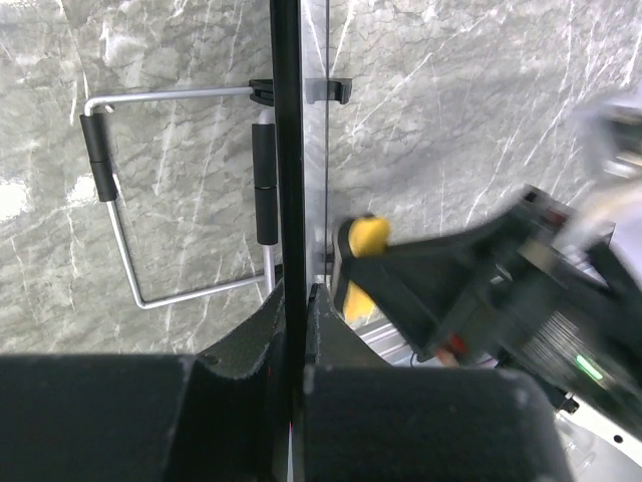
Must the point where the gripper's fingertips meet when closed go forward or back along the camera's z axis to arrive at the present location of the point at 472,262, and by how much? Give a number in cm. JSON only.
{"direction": "forward", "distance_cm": 5.2}

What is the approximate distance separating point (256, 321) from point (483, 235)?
0.451ft

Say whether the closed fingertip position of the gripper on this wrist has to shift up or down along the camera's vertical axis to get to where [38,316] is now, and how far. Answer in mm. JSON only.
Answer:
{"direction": "down", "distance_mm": 32}

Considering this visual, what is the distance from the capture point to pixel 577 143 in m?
0.470

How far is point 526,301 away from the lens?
0.604 ft

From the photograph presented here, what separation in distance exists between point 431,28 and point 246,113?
0.167 meters

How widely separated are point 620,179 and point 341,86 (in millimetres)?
175

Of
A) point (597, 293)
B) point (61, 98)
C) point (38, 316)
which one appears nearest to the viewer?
point (597, 293)

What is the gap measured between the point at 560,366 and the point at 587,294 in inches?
1.45

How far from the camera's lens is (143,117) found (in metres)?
0.243

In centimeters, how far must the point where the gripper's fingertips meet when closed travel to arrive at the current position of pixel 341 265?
10.9

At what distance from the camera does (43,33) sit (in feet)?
0.672

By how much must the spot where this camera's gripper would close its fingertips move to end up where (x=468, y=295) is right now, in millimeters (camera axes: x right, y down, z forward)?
(83, 9, 52)

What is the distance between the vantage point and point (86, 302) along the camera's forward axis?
0.907 feet

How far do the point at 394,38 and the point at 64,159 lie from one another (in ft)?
0.805

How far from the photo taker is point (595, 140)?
0.171m

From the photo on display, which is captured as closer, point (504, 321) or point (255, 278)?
point (504, 321)

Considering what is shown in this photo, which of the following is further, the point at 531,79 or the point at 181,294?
the point at 531,79

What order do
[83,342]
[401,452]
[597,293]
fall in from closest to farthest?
1. [401,452]
2. [597,293]
3. [83,342]

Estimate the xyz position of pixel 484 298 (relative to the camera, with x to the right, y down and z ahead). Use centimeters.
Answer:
(8.3, 2.8, 19.6)

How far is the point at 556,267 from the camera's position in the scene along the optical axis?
0.173 meters

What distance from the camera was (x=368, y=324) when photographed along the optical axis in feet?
1.414

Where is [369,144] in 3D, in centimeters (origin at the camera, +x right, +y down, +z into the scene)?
(4.2, -8.4, 33.1)

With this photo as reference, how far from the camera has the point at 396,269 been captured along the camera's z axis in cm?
23.4

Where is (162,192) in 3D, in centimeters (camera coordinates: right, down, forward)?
(-10.8, -3.5, 26.8)

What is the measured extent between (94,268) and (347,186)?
0.203 m

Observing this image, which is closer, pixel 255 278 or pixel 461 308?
pixel 461 308
